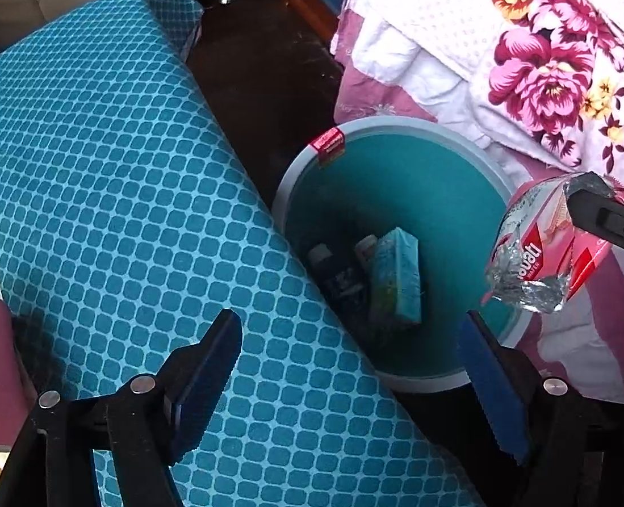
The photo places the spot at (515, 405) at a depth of 68 mm.
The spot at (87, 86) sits 211 mm from the camera.
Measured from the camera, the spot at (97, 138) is 198 mm away.
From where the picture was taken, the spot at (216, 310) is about 176 mm away.
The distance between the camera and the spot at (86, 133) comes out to 199 mm.
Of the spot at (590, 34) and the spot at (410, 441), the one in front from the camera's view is the spot at (410, 441).
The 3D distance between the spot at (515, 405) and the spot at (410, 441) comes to 115 mm.
